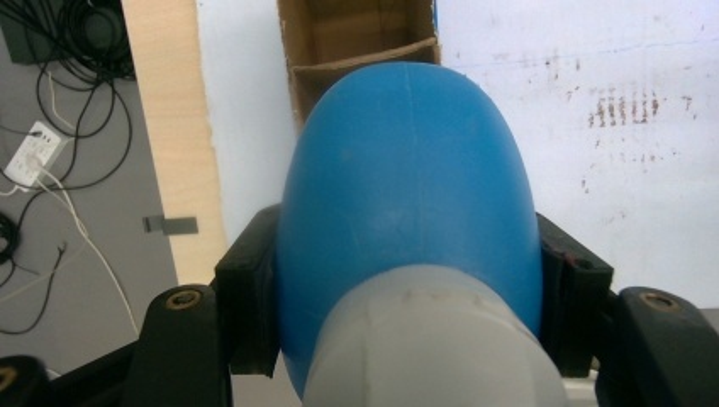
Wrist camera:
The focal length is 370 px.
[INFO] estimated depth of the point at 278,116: 41 cm
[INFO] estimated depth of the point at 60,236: 117 cm
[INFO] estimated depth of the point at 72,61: 104 cm
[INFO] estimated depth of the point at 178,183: 45 cm
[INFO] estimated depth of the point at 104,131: 109 cm
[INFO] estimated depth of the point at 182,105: 43 cm
